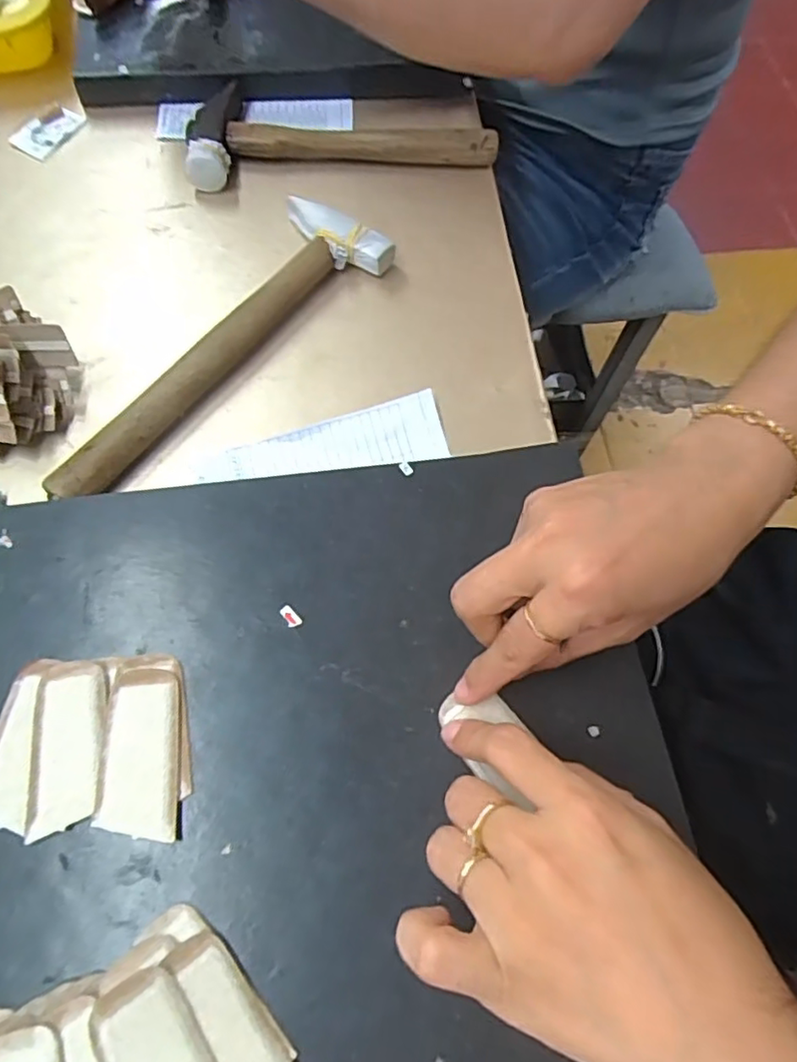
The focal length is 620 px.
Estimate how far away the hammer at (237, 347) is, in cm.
37.2
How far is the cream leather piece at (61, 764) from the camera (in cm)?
26.5
